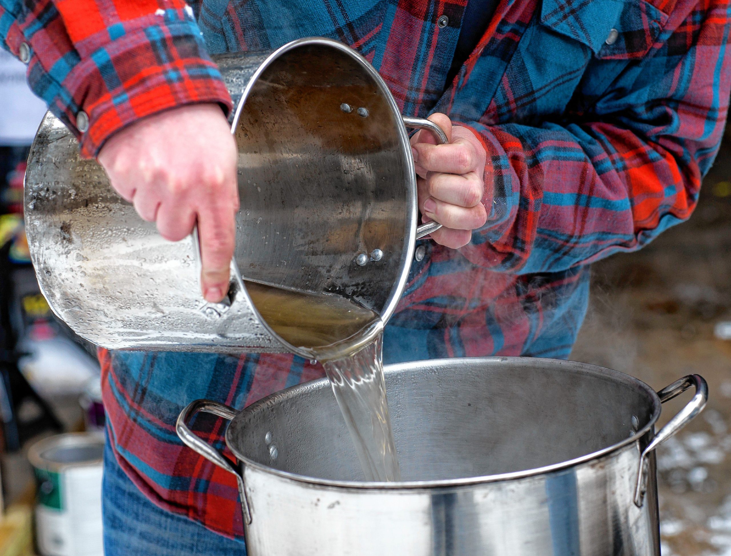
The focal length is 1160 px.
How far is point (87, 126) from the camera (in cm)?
74.3
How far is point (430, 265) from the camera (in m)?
1.12
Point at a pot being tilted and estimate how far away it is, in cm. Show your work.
Position in the image: (282, 216)
Edge pixels: (42, 289), (443, 134)
Apparent size = √((443 − 42)² + (289 − 134)²) = 430 px
Physical size ≈ 34.3 cm
Distance = focal length × physical size ÷ apparent size = 1160 × 34.3 ÷ 430 = 92.5 cm
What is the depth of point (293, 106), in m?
0.95
